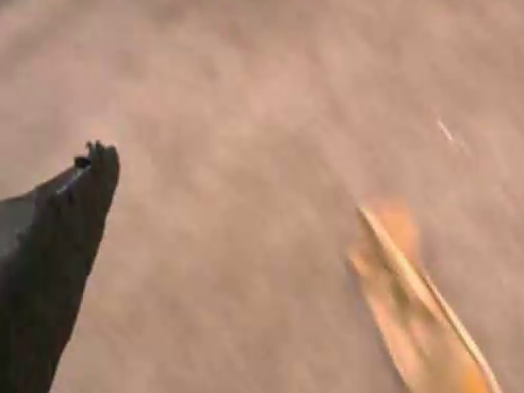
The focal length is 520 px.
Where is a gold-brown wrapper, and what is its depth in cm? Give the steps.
Pixel: (426, 336)
Edges: (383, 345), (454, 310)
Span in the image = √((454 − 383)² + (345 − 310)²) = 79 px
True span ≈ 6.7 cm
Depth = focal length × true span ÷ span in the image = 520 × 6.7 ÷ 79 = 44.1 cm
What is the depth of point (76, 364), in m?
0.456
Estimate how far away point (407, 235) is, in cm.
49.8
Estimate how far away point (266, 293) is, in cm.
50.3
